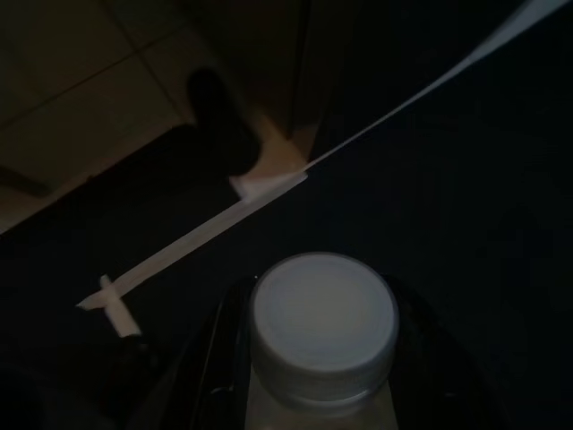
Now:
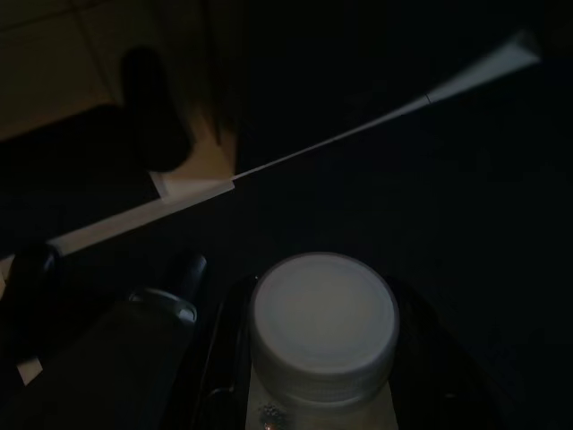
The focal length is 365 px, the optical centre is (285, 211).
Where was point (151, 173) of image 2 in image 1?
[230, 178]
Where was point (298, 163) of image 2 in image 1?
[363, 143]
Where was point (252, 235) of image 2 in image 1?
[334, 218]
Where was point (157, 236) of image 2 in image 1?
[245, 235]
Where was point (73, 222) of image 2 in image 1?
[168, 236]
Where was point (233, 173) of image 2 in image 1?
[306, 162]
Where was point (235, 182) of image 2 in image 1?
[307, 171]
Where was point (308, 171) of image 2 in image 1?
[374, 148]
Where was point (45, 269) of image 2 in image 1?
[151, 283]
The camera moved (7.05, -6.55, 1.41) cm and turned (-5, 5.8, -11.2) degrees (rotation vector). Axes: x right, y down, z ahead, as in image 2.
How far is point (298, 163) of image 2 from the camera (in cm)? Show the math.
Same point in image 1: (363, 143)
Lens distortion: small
With the camera's turn undone = (363, 143) rotated by (5, -5.8, 11.2) degrees = (341, 124)
Parallax in x = 341 - 298 = 43 px
Pixels from centre = 341 - 285 = 56 px
Depth = (focal length × move right - pixels from centre × move ahead) / parallax = (365 × 7.05 - 56 × 1.41) / 43 = (2573.25 - 78.96) / 43 = 2494.29 / 43 = 58.0 cm
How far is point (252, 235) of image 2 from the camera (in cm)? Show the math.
Same point in image 1: (334, 218)
Lens distortion: small
With the camera's turn undone = (334, 218) rotated by (5, -5.8, 11.2) degrees = (298, 192)
Parallax in x = 298 - 252 = 46 px
Pixels from centre = 298 - 285 = 13 px
Depth = (focal length × move right - pixels from centre × move ahead) / parallax = (365 × 7.05 - 13 × 1.41) / 46 = (2573.25 - 18.33) / 46 = 2554.92 / 46 = 55.5 cm
